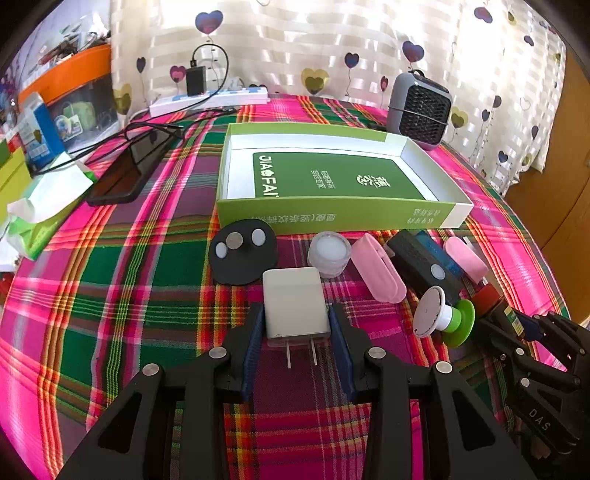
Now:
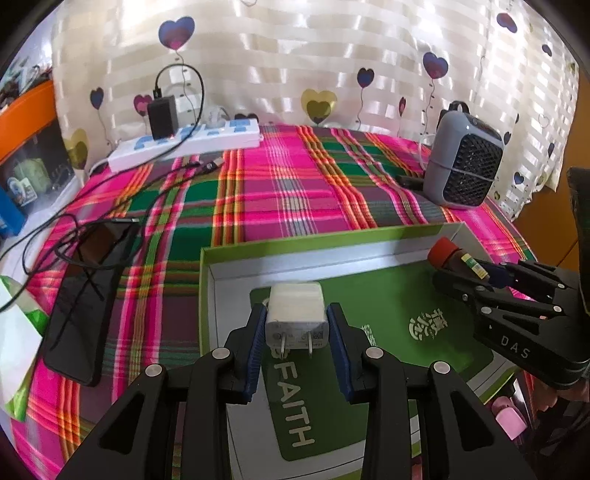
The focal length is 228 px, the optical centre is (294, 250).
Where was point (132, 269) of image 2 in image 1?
[175, 150]
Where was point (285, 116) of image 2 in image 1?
[288, 88]
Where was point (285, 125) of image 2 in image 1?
[288, 94]
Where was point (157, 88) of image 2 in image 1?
[193, 59]
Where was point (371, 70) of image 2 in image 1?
[356, 54]
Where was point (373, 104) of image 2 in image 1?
[358, 81]
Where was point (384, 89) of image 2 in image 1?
[367, 69]
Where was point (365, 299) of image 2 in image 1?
[327, 162]
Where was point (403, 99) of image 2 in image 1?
[384, 77]
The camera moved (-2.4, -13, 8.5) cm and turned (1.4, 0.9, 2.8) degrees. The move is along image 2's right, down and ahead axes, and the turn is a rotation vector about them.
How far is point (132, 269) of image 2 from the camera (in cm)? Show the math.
Match in image 1: (175, 150)
Lens distortion: too large to triangulate
Estimated depth ~ 15.7 cm
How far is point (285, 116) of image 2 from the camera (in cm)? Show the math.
Match in image 1: (288, 88)
Lens distortion: too large to triangulate
Estimated depth ~ 38.0 cm
